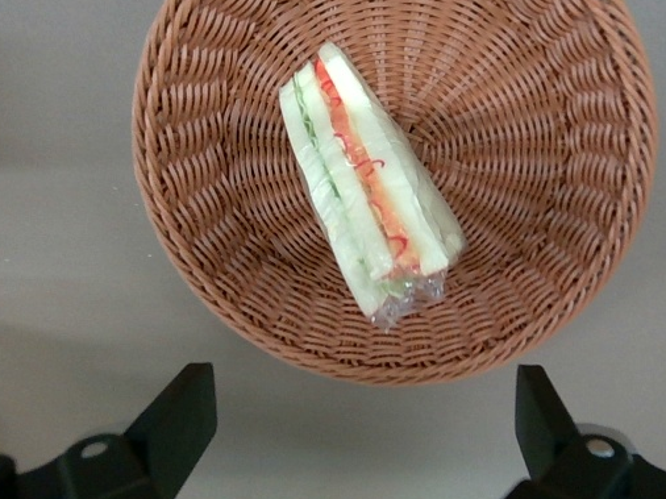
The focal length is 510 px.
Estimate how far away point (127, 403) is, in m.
0.41
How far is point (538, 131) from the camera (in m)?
0.32
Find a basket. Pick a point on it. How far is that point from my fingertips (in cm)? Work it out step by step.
Where the fingertips would meet: at (369, 371), depth ≈ 16.3 cm
Basket: at (490, 33), depth ≈ 30.1 cm
Forward = object depth − fingertip depth = 30.1 − 16.3 = 13.8 cm
Right of the fingertips ≈ 6.1 cm
Down from the fingertips ≈ -15.6 cm
Distance = √(forward² + right² + down²) = √(13.8² + 6.1² + (-15.6)²) = 21.7 cm
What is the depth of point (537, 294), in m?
0.33
